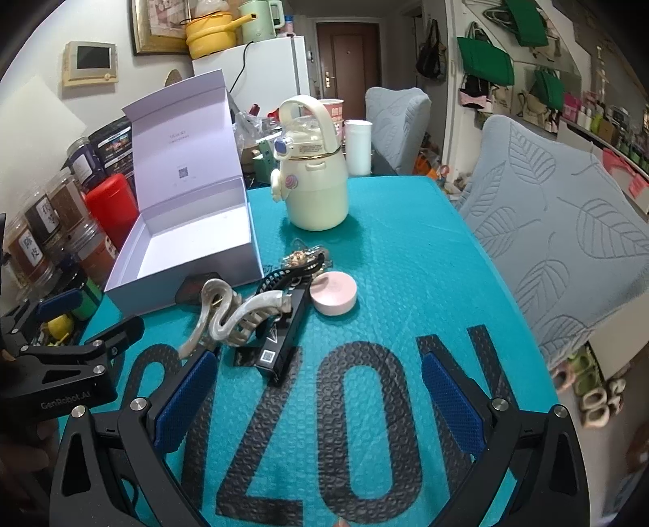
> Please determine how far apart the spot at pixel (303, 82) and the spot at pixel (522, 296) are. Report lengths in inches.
The distance is about 43.1in.
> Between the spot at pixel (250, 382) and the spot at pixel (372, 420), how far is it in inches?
About 4.5in.
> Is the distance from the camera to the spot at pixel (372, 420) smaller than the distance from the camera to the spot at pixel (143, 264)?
yes
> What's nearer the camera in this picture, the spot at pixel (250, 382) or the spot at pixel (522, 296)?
The spot at pixel (250, 382) is nearer.
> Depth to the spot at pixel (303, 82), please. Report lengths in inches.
It's roughly 32.9in from the lens.
